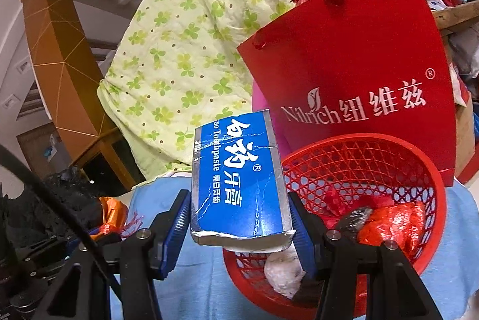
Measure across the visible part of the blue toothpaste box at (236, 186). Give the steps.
Real size ≈ 5.3 cm
Edges: (191, 196), (283, 177)
Size in pixels = √((283 − 191)² + (196 − 177)²) = 94 px
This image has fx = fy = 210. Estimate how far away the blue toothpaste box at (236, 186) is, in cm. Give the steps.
Distance from the camera = focal length × real size / size in pixels = 210 × 5.3 / 94 = 11.8 cm
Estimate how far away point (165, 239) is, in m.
0.073
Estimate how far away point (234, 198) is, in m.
0.107
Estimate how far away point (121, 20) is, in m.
2.871
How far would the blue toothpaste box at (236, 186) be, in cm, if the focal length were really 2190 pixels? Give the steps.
Distance from the camera = focal length × real size / size in pixels = 2190 × 5.3 / 94 = 123.5 cm
